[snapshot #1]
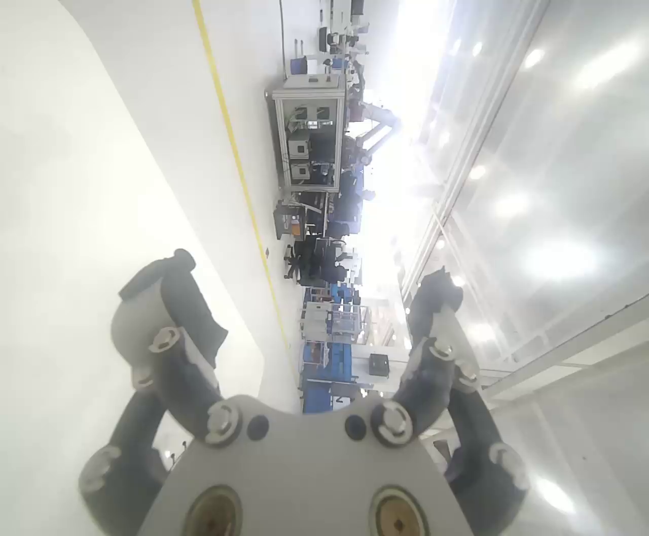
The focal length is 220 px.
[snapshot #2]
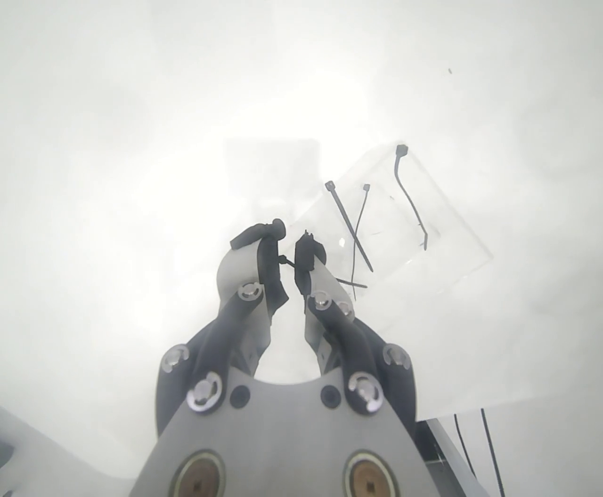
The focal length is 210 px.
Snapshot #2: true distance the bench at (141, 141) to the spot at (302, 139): 0.4 ft
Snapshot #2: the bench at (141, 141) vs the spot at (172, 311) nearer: the bench at (141, 141)
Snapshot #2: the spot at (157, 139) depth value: 0.5 ft
